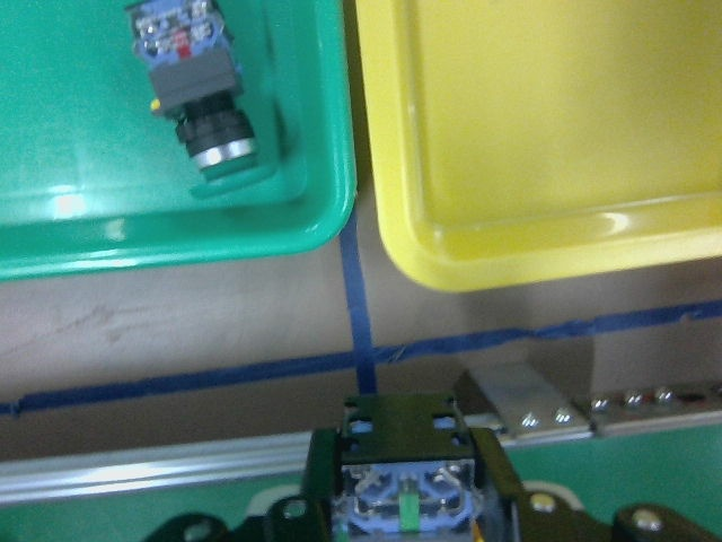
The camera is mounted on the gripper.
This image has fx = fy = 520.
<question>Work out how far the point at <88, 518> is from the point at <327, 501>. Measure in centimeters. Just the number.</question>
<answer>13.9</answer>
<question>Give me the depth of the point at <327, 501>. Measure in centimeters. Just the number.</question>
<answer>11.9</answer>
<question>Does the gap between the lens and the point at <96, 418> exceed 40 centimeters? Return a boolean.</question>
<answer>False</answer>
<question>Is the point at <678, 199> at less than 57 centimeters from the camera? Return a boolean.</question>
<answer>True</answer>
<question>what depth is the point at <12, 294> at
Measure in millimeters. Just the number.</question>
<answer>252</answer>
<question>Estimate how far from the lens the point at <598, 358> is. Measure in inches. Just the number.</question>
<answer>11.2</answer>
